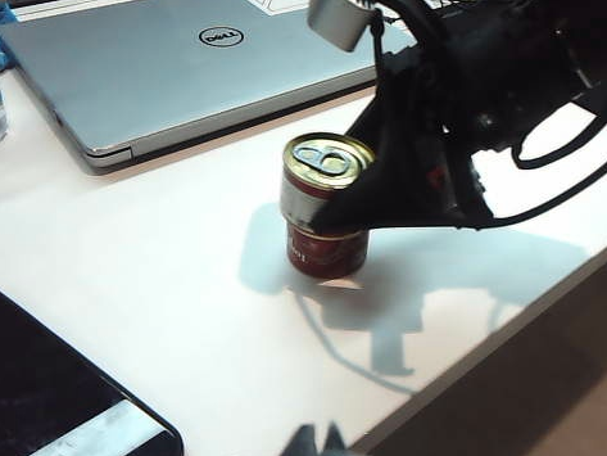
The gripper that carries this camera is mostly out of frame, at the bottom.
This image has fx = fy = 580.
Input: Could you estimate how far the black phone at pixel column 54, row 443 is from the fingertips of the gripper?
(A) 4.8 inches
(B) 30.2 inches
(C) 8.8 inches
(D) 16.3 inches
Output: (C) 8.8 inches
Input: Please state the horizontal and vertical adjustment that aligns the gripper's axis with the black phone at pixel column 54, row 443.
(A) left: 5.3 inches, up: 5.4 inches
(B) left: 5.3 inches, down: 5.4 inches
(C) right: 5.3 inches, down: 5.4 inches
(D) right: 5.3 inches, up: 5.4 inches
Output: (B) left: 5.3 inches, down: 5.4 inches
